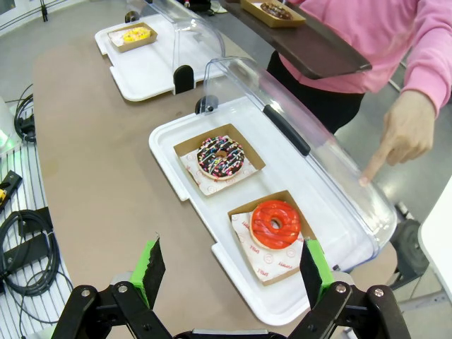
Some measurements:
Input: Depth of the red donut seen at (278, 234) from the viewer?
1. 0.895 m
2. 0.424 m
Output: 2
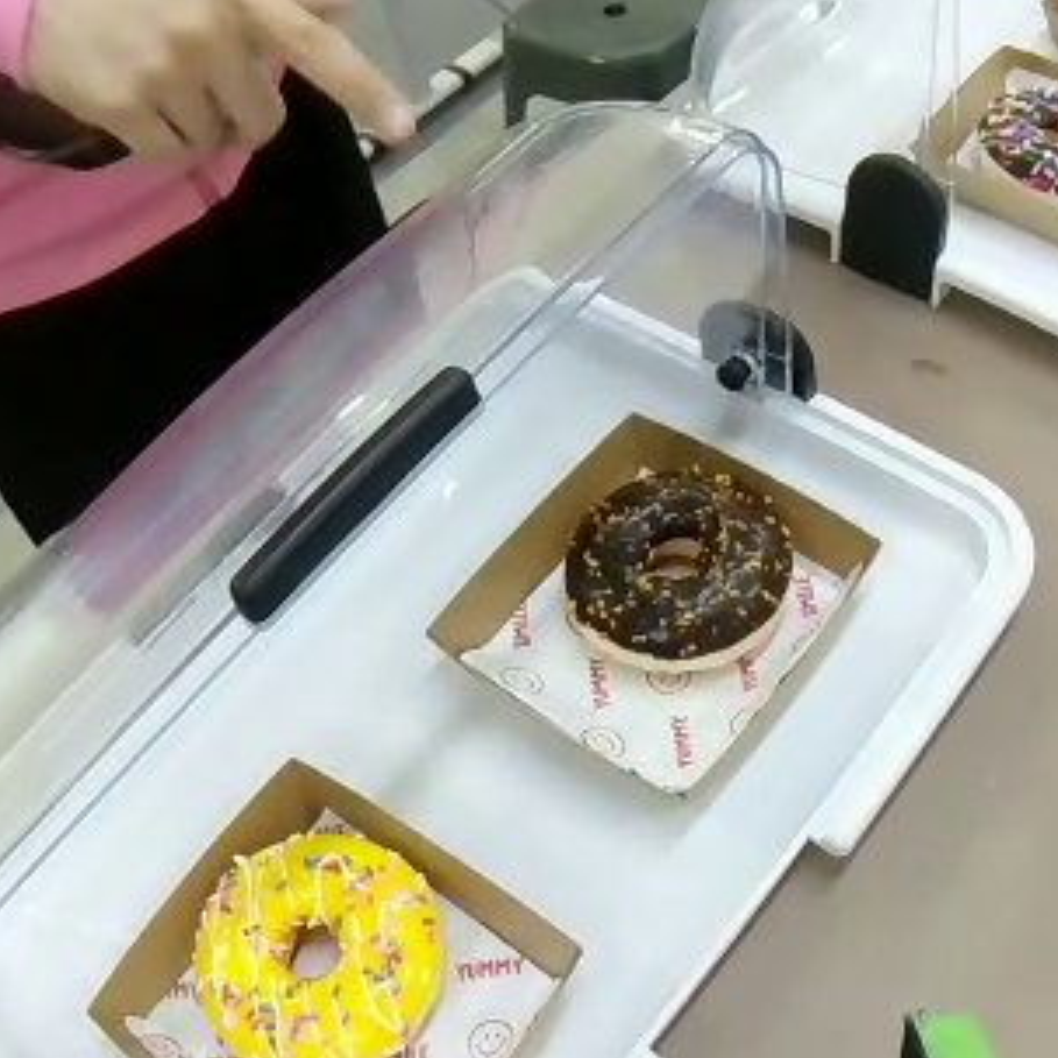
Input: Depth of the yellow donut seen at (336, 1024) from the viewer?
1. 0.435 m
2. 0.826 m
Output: 1
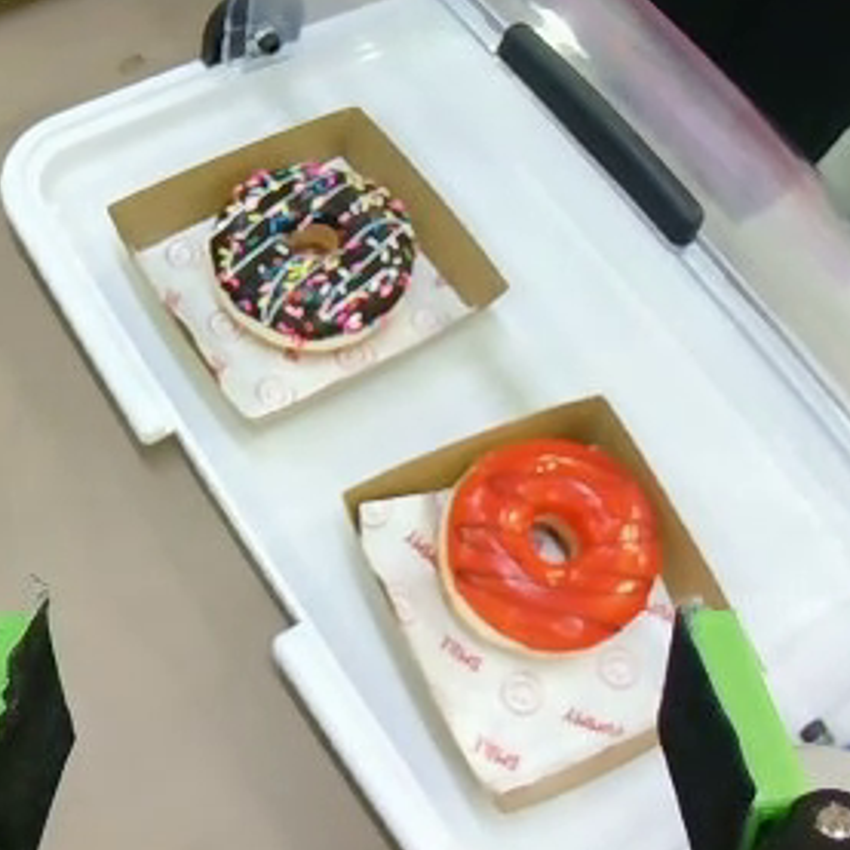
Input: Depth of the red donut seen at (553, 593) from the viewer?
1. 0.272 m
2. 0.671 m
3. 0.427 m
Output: 3
